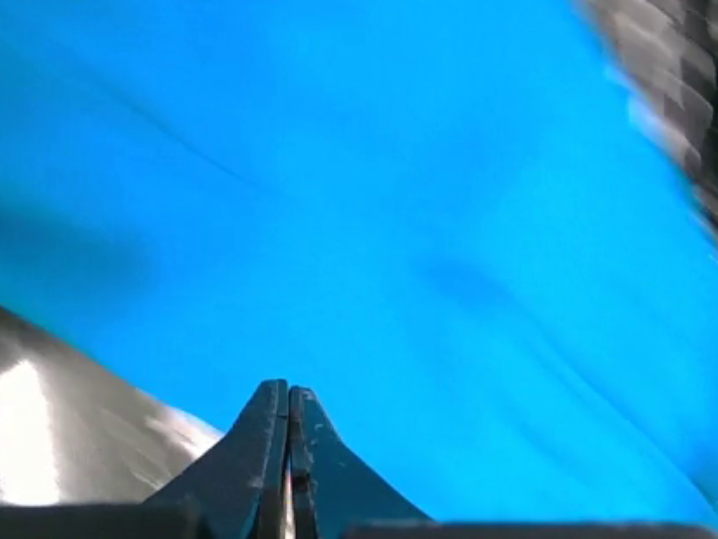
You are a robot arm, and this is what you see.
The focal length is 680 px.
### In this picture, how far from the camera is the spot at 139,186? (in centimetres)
Measured from the camera, the spot at 139,186 is 19.9 centimetres away.

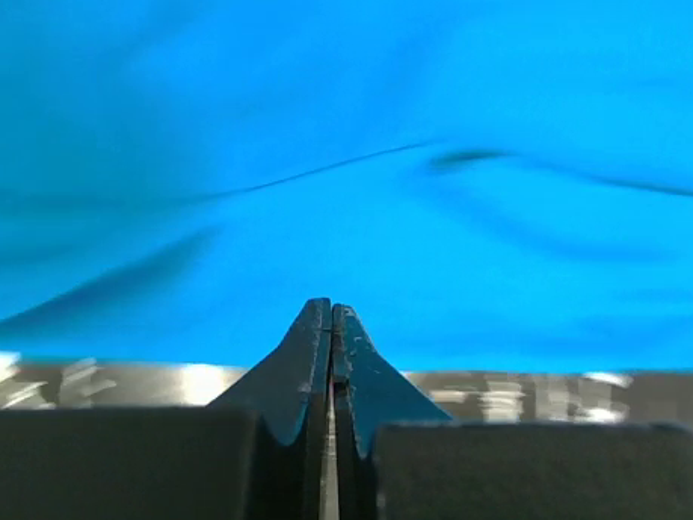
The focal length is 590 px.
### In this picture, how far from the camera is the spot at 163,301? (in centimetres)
Measured from the camera, the spot at 163,301 is 20.3 centimetres away.

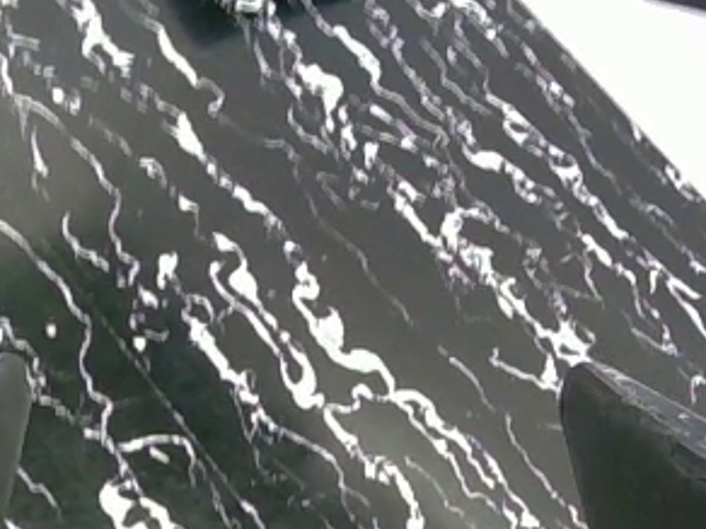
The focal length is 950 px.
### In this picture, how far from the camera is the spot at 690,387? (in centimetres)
Measured from the camera, the spot at 690,387 is 70.2 centimetres away.

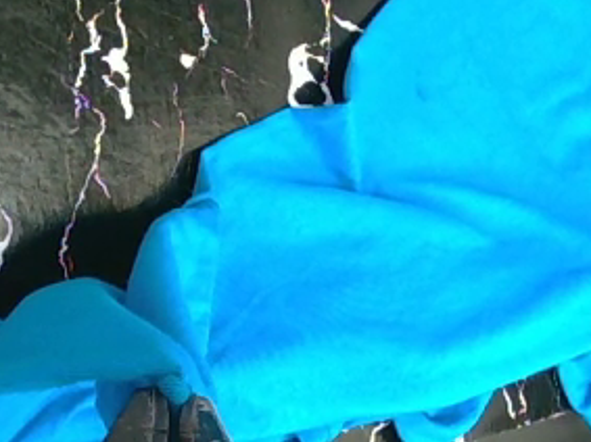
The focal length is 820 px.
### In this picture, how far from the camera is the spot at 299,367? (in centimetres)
Measured from the camera, the spot at 299,367 is 30.8 centimetres away.

